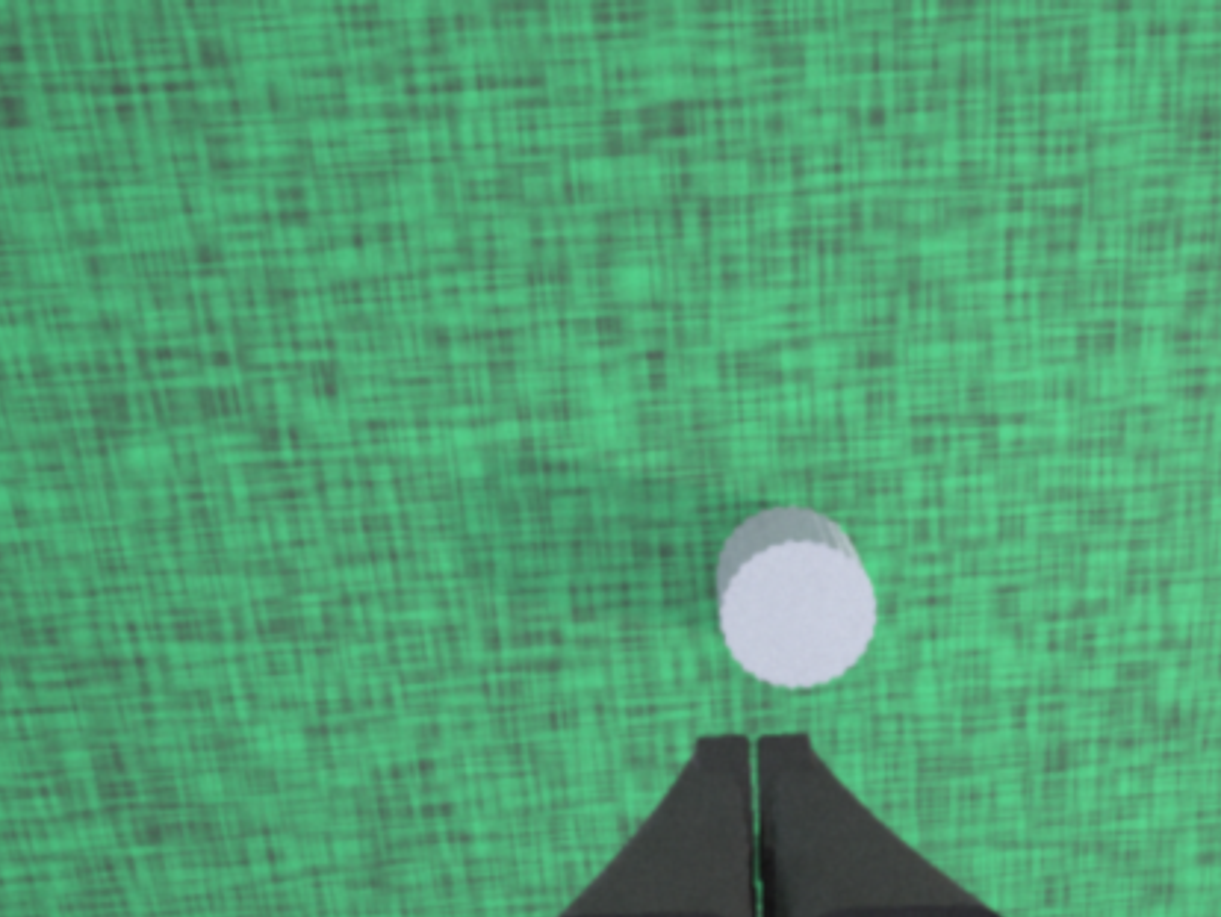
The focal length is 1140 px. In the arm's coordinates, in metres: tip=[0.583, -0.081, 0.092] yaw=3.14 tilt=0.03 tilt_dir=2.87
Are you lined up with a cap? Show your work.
Cap: at (794, 597)
Going straight down, the gripper lands at: (714, 486)
Gap right in the picture ≈ 0.018 m
Gap up in the picture ≈ -0.020 m
Picture right, in the arm's axes = (cos(yaw), sin(yaw)) = (cos(3.14), sin(3.14)) = (-1.000, 0.002)
Picture up, in the arm's axes = (-sin(yaw), cos(yaw)) = (-0.002, -1.000)
Move = gap right · picture right + gap up · picture up = 0.018 · (-1.000, 0.002) + (-0.020) · (-0.002, -1.000) = (-0.018, 0.020) m
Target = tip + move = (0.583, -0.081) + (-0.018, 0.020) = (0.565, -0.061) m
Length of the move = √((-0.018)² + 0.020²) = 0.027 m
Lined up (within 0.02 m)? 0.027 ≥ 0.02, so no
